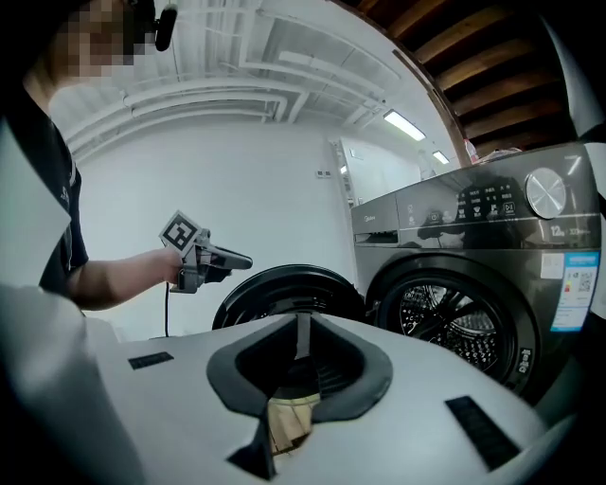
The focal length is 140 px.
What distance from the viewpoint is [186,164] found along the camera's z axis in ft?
3.54

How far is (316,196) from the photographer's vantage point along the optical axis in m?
1.57

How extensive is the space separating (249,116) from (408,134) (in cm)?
247.8

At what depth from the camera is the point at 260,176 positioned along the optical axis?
1.35 meters

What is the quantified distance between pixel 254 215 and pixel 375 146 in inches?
90.50

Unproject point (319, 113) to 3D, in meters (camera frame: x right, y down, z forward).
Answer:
(0.214, -1.815, 1.575)

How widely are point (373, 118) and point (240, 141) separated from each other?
183.2 cm

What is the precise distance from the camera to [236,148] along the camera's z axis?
1261 millimetres

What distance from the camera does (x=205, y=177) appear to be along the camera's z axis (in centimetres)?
116.0

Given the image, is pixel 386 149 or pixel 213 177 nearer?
pixel 213 177

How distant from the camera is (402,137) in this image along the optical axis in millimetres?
2272

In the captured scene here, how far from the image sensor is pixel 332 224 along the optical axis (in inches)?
64.46

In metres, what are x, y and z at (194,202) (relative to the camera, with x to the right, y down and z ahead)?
(-1.022, -0.390, 1.121)

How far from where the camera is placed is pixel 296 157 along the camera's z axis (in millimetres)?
1497

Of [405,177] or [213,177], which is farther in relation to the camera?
[405,177]

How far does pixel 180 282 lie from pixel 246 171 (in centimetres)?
138.1

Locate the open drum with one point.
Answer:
(460,314)

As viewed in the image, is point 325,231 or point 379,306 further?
point 325,231
